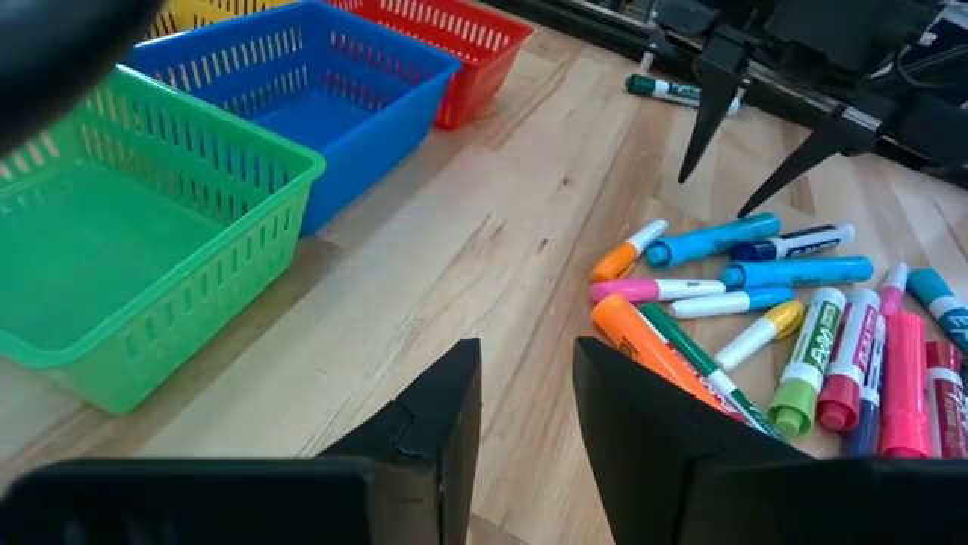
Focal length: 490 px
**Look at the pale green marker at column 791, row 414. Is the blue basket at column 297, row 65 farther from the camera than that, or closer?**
farther

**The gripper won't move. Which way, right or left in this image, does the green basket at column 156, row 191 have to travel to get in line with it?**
right

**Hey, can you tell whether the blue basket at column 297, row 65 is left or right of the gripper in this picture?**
left

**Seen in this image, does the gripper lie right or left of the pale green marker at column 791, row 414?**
left

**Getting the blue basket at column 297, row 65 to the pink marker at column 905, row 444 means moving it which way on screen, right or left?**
right

